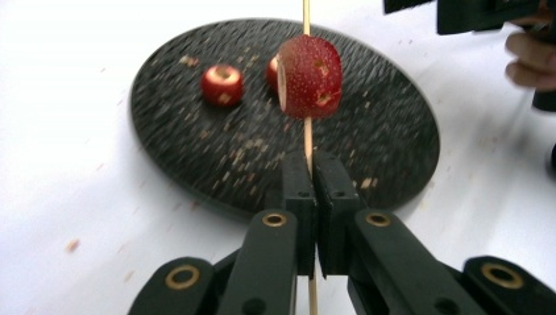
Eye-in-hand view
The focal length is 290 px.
(1) Depth reading at the black round plate located at column 395, row 146? Roughly is fine.
Solution: About 0.19 m.
(2) How much more distant from the viewpoint is pixel column 283, row 13 than pixel column 40, row 66? Roughly is fine.
Solution: My estimate is 0.11 m.
(3) If I'm looking through this camera, how far away is pixel column 447, row 208? Roughly is fine.
Solution: Pixel column 447, row 208 sits about 0.18 m away.
(4) is pixel column 227, row 114 behind pixel column 61, row 195 depth-wise
Solution: Yes.
